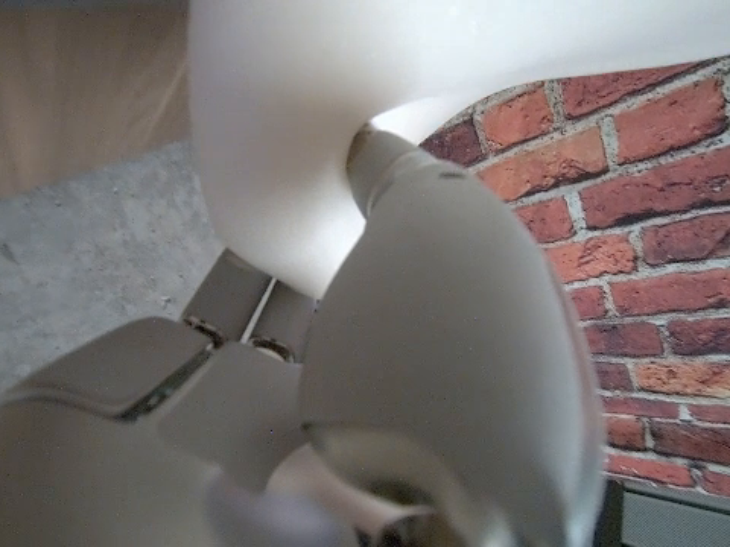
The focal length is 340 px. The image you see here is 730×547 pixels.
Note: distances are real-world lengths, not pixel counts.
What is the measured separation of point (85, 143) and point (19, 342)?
0.601 ft

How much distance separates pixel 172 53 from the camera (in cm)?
18.9

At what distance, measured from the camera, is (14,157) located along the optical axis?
191 millimetres

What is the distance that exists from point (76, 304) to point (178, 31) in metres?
0.26

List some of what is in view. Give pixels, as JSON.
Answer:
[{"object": "foam", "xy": [318, 107]}]

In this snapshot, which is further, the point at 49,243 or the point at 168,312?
the point at 168,312

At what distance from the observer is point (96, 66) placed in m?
0.17

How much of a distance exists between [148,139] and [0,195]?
98mm

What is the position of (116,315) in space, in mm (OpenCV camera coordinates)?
(-250, 39, 329)

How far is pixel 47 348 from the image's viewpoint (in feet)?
0.95

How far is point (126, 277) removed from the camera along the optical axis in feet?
1.12

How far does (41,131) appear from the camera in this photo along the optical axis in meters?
0.18

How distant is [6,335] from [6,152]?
0.573 ft

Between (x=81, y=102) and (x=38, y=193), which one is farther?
(x=38, y=193)

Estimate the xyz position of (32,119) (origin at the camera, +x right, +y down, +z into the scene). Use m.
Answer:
(-0.173, -0.074, 0.172)

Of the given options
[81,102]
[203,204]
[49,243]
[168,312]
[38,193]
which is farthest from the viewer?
[203,204]

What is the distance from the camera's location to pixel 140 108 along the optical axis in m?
0.22

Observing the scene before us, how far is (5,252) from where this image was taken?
0.28 m
